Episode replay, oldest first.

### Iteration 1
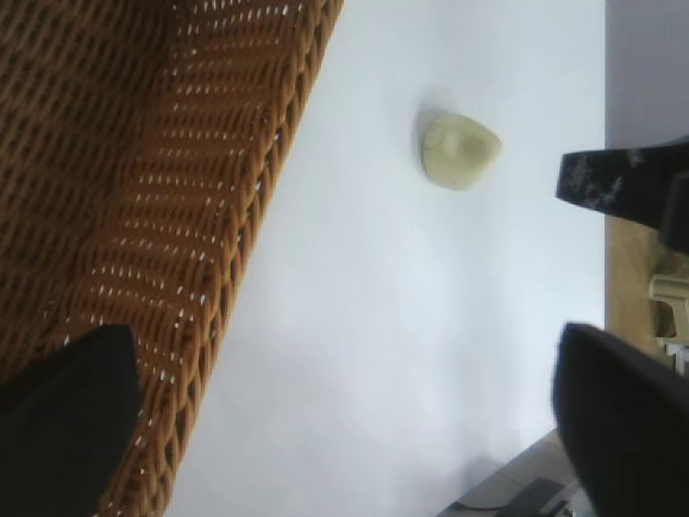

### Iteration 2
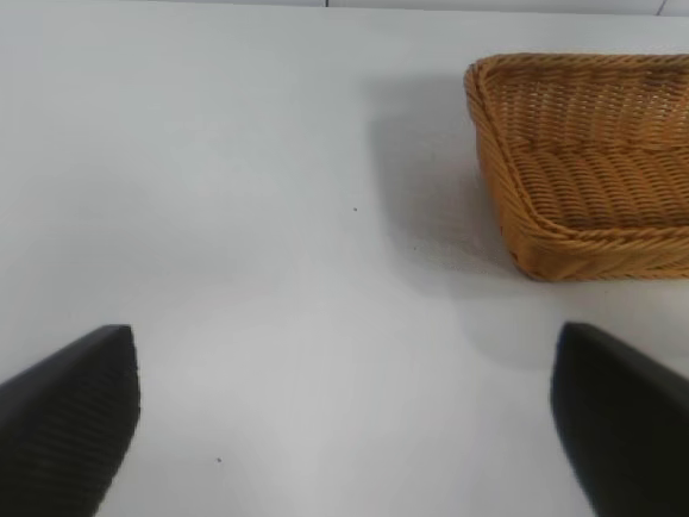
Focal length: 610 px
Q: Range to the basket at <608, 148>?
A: Close to 53.4 centimeters.
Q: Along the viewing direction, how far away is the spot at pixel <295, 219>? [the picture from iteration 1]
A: Close to 37.9 centimeters.
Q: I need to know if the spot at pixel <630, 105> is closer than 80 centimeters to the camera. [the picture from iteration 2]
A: yep
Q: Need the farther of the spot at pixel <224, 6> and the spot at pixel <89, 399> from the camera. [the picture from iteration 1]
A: I'd go with the spot at pixel <224, 6>.
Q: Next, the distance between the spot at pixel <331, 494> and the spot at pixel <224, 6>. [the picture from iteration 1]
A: They're about 31.6 centimeters apart.
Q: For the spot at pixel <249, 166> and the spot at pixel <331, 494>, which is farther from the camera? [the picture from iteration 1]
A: The spot at pixel <331, 494> is further.
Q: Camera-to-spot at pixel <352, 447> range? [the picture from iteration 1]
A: Roughly 43.6 centimeters from the viewpoint.
